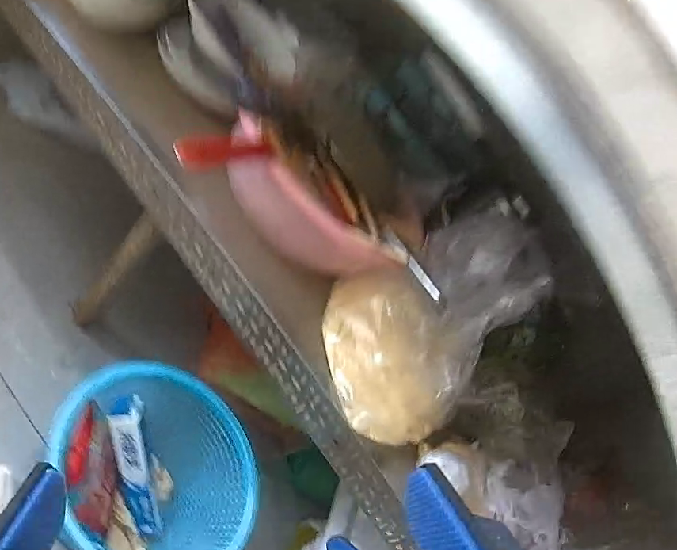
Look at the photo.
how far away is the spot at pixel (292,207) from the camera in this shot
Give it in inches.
roughly 17.7 in
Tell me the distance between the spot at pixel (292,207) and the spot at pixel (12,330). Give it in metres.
roughly 0.470 m
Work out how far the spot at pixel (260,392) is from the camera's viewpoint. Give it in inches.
roughly 27.7 in
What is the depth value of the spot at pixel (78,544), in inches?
roughly 13.9 in
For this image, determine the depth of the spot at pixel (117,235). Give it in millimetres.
roughly 826 mm
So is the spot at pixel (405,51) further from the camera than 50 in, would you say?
no
